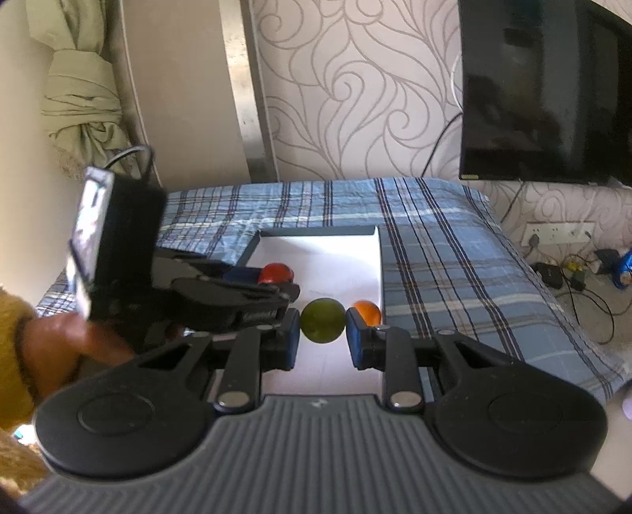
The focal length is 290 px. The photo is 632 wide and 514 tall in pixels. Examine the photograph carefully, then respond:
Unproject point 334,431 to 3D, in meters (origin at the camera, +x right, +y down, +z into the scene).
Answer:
(0.003, 0.035, 0.046)

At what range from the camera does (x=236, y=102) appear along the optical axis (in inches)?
23.28

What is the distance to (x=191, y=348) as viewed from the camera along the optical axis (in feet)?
0.245

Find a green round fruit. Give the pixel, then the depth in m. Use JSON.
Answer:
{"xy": [322, 325], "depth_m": 0.139}

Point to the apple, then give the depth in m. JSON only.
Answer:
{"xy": [277, 273], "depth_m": 0.280}

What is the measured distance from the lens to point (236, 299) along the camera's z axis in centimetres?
17.4

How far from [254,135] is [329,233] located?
36.6cm

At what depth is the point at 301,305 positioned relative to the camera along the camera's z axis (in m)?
0.331

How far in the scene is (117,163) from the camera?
0.627 metres

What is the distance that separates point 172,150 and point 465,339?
2.588ft

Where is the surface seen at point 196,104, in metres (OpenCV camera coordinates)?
(-0.301, -0.335, 0.607)

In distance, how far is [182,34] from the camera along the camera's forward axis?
1.655 feet

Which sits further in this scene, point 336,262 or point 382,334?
point 336,262

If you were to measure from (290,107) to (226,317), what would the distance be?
0.611 m

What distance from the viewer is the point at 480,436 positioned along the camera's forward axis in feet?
0.132

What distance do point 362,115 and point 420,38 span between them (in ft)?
0.790

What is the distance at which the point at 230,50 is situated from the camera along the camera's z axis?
0.520 meters

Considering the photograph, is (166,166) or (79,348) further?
(166,166)

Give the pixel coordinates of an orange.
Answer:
[367,312]

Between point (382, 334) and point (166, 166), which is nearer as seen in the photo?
point (382, 334)
